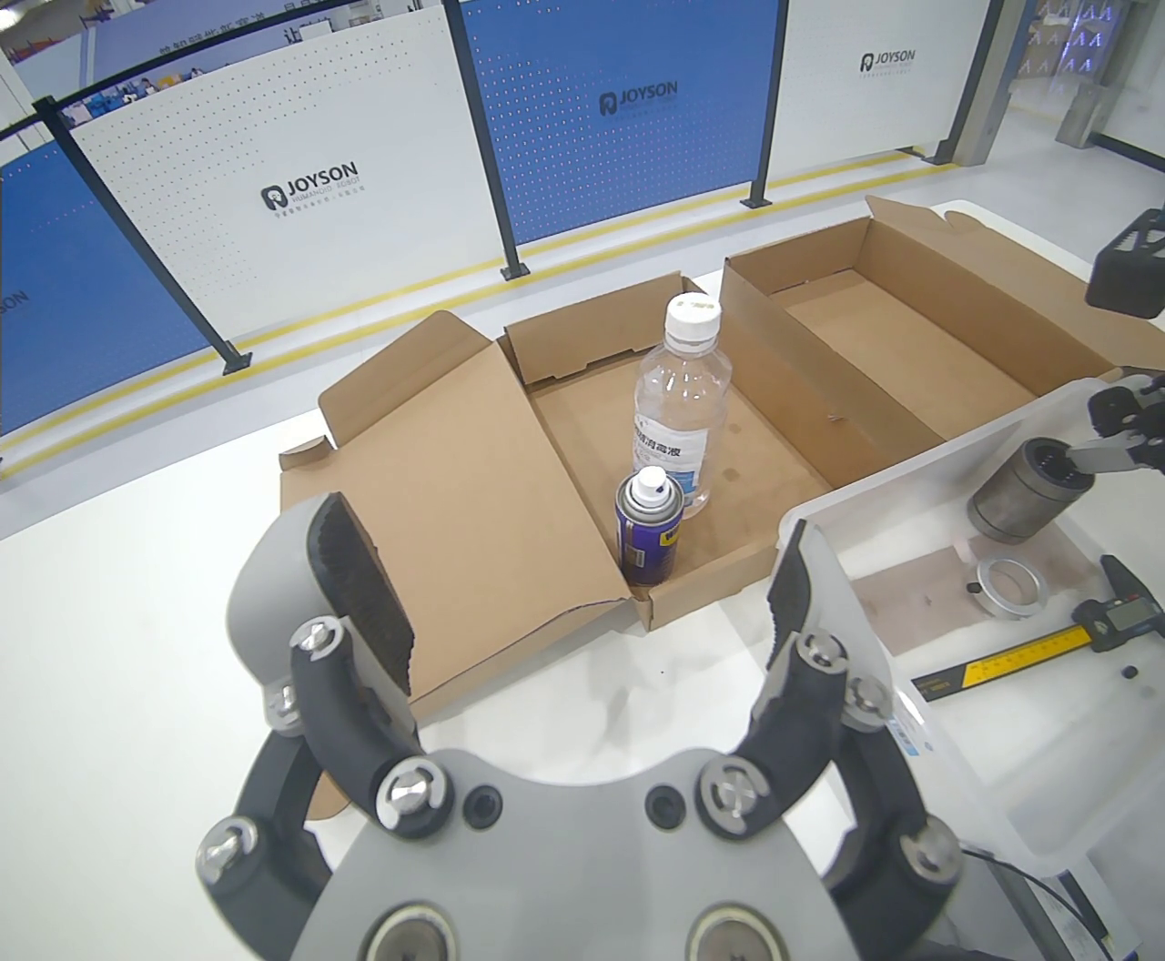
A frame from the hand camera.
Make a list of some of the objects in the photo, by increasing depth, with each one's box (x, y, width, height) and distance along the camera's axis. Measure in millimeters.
clear plastic bottle: [633, 293, 99, 225], 263 mm
blue spray can: [615, 466, 69, 120], 264 mm
gray metal cylinder: [967, 438, 128, 106], 277 mm
silver metal ring: [967, 556, 81, 64], 294 mm
cardboard box: [280, 312, 349, 406], 326 mm
cardboard box: [505, 275, 435, 353], 386 mm
cardboard box: [721, 197, 444, 243], 451 mm

